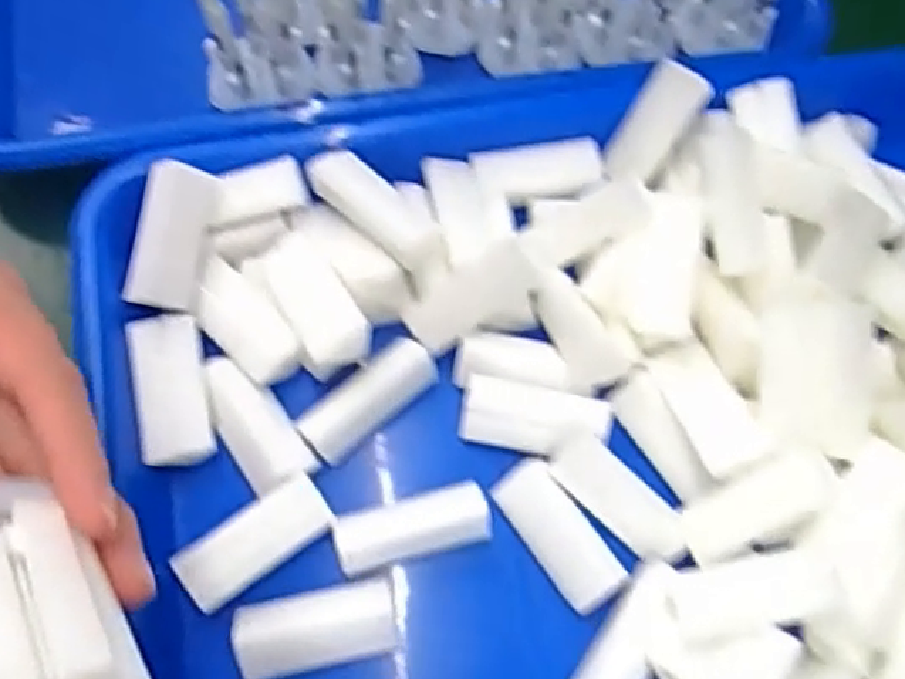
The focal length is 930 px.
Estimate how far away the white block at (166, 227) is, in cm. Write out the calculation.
Endpoints: (189, 165), (158, 309)
Physical size ≈ 4.7 cm
Apparent size = √((189 − 158)² + (309 − 165)²) = 147 px
Depth = focal length × physical size ÷ apparent size = 930 × 4.7 ÷ 147 = 29.7 cm
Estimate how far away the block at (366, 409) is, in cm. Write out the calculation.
Endpoints: (310, 447), (428, 352)
Physical size ≈ 4.8 cm
Apparent size = √((428 − 310)² + (447 − 352)²) = 151 px
Depth = focal length × physical size ÷ apparent size = 930 × 4.8 ÷ 151 = 29.6 cm
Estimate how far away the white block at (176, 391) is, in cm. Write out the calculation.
Endpoints: (163, 314), (182, 465)
Physical size ≈ 4.7 cm
Apparent size = √((182 − 163)² + (465 − 314)²) = 152 px
Depth = focal length × physical size ÷ apparent size = 930 × 4.7 ÷ 152 = 28.8 cm
